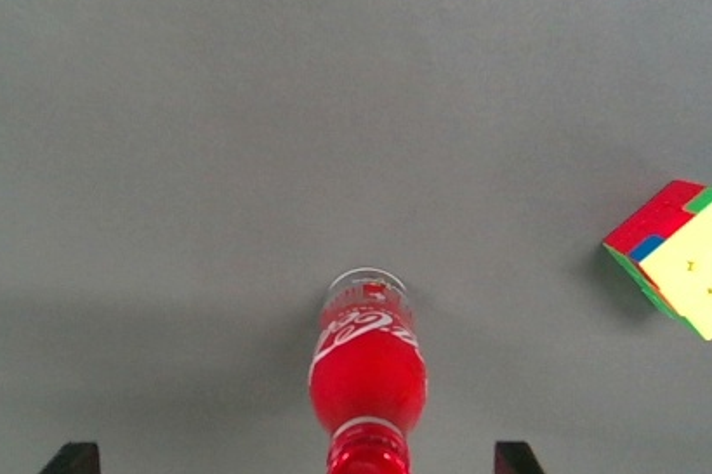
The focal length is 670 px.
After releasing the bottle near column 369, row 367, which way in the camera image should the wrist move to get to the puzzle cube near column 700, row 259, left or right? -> right
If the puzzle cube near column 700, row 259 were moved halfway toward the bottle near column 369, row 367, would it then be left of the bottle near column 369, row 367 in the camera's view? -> no
